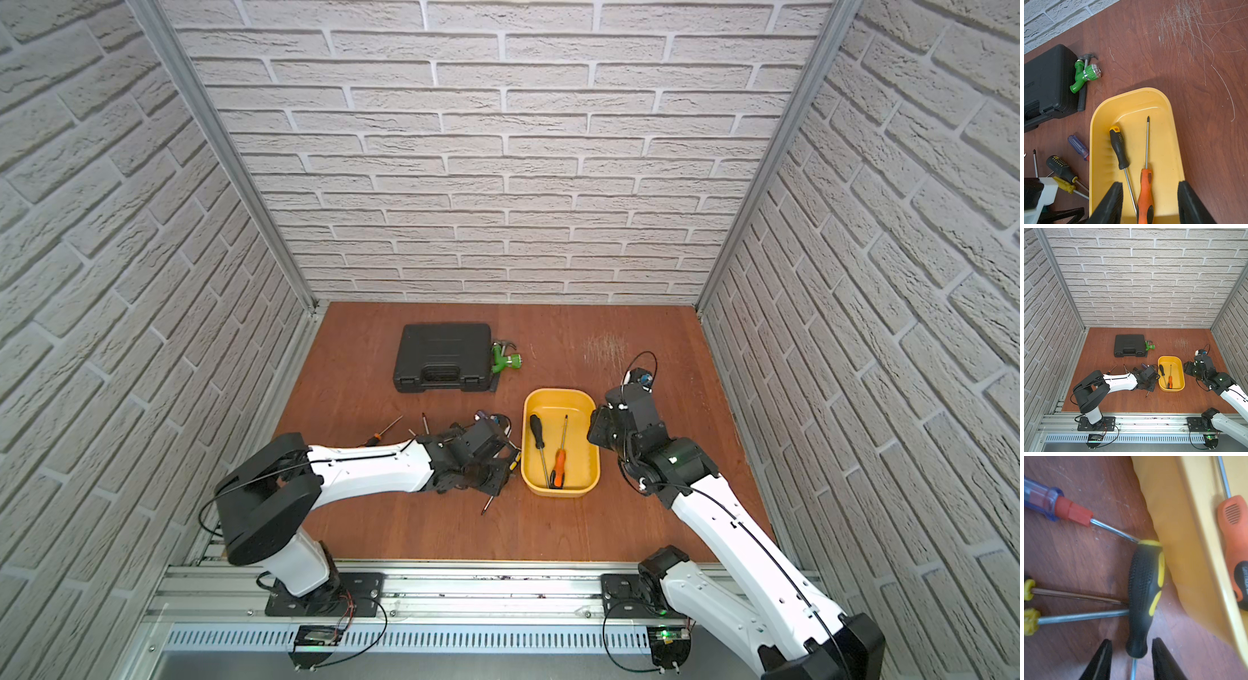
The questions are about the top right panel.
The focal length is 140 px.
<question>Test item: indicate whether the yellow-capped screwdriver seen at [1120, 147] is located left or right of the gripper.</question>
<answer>left</answer>
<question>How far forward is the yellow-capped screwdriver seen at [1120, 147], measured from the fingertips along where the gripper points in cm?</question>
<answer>16.5</answer>
